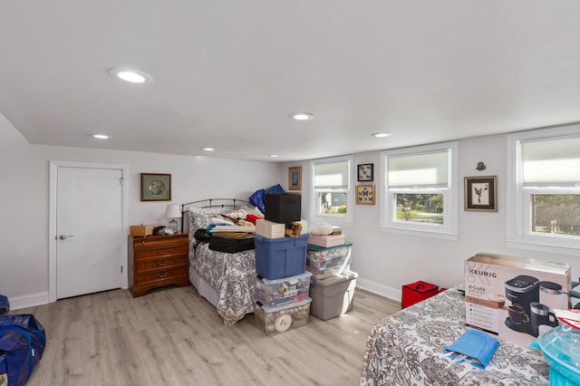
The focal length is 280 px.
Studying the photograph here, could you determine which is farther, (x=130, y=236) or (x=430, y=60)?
(x=130, y=236)

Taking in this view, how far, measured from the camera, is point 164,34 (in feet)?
3.51

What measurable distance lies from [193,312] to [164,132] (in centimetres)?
218

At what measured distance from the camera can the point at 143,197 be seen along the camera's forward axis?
4312 mm

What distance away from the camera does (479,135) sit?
2953mm

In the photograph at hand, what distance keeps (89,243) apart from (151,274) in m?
1.00

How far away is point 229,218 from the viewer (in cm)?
420

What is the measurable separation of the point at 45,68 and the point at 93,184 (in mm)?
3160

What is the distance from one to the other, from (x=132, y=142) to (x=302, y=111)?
249 cm

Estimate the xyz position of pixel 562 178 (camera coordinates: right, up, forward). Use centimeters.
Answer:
(252, 14, 256)

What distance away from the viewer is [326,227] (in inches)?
139

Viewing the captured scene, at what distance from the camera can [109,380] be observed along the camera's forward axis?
221 centimetres

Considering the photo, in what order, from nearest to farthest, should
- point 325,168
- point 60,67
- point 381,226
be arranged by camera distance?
point 60,67, point 381,226, point 325,168

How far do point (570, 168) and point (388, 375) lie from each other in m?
2.69

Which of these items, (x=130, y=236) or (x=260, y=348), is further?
(x=130, y=236)

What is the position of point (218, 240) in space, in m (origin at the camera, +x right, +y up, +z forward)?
(-0.88, -0.59, 3.41)

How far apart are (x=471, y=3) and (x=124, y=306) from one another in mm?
4376

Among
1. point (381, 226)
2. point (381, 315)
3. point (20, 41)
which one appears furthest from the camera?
point (381, 226)

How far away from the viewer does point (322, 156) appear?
15.2 feet

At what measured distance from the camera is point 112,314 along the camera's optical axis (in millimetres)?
3357

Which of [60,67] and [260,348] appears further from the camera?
[260,348]

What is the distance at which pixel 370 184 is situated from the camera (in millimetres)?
4152

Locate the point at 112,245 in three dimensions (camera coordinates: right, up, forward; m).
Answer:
(-2.67, -0.79, 4.16)
